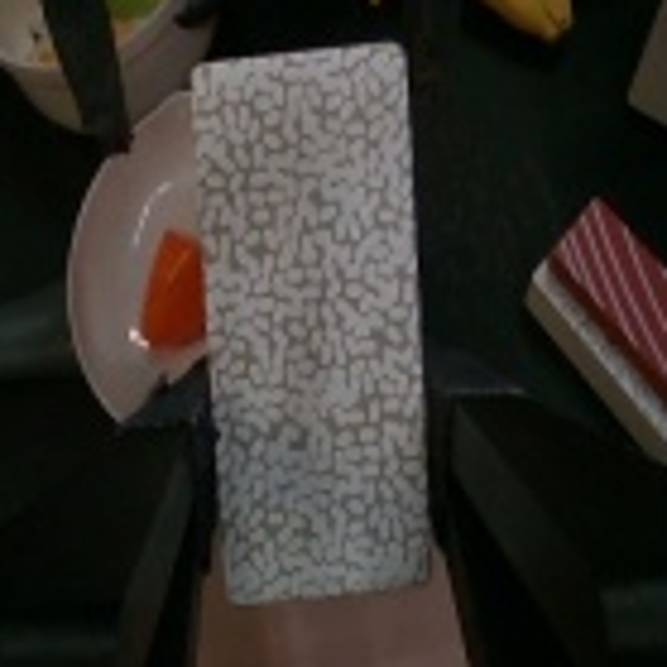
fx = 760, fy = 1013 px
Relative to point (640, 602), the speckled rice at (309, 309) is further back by 4.8cm.
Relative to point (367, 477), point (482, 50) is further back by 18.0cm.
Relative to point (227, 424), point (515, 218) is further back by 15.9cm.
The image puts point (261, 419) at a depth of 12.5cm.
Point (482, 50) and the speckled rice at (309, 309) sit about 20.9cm from each other.
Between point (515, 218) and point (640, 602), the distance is 21.7cm.
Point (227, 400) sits 12.5cm from the camera.
